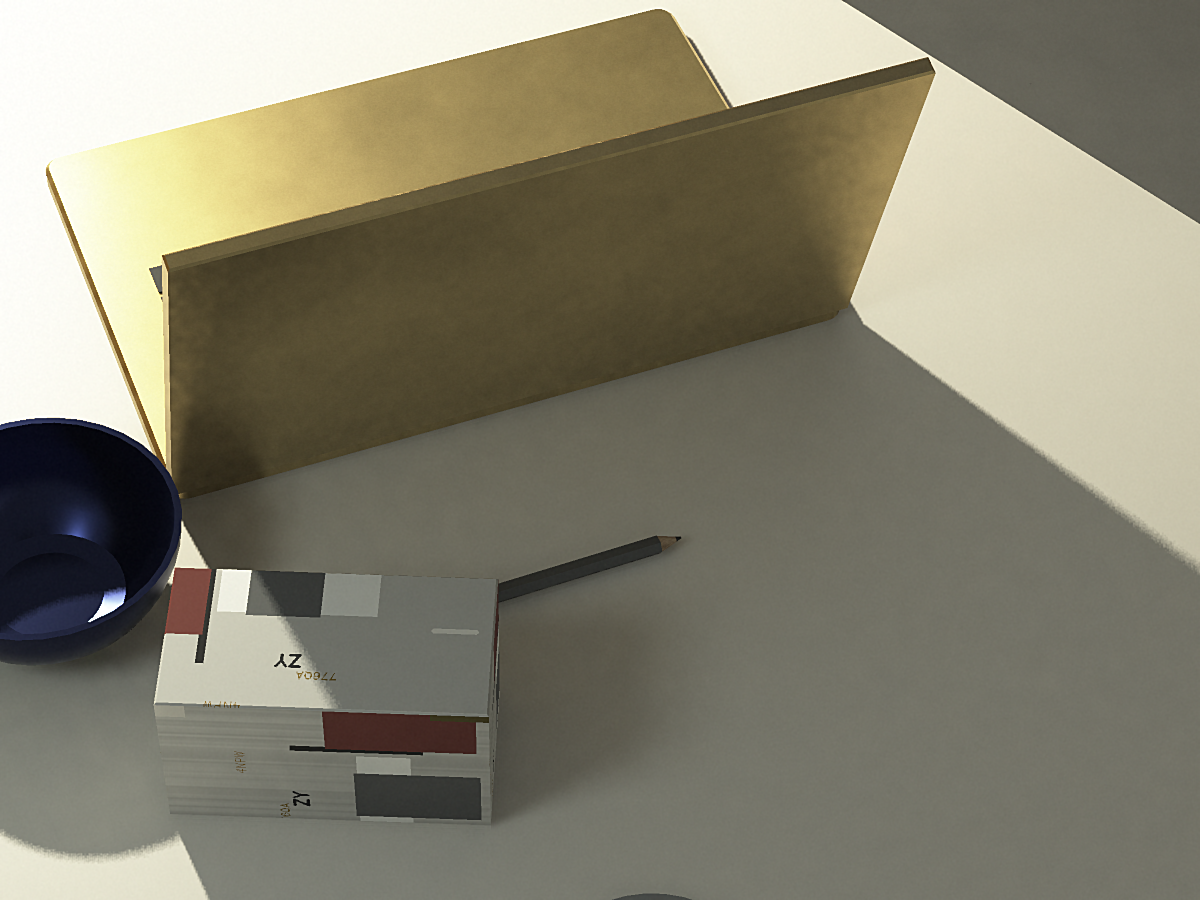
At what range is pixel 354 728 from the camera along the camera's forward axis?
1.23 metres

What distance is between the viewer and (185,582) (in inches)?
49.45

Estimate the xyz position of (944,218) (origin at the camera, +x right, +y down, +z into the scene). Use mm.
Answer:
(162, -109, 1501)

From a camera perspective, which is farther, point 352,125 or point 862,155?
point 352,125

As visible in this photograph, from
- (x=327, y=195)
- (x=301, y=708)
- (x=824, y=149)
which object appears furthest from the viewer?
(x=327, y=195)

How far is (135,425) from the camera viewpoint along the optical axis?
1408 millimetres

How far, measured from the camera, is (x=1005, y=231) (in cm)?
149.6

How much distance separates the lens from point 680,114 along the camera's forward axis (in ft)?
5.01

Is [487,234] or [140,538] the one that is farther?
[140,538]

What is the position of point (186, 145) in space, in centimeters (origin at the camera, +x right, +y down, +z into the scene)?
(-19.5, -14.4, 150.8)

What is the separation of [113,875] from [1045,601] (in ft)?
1.33

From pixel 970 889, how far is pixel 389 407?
1.065 ft

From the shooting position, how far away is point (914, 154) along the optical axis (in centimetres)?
152.9

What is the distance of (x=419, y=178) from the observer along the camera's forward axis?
4.906 ft

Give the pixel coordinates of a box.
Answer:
[330,696]

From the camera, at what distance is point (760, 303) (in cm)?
141.3

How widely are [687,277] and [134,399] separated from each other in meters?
0.25

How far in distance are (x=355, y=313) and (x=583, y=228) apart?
0.10 m
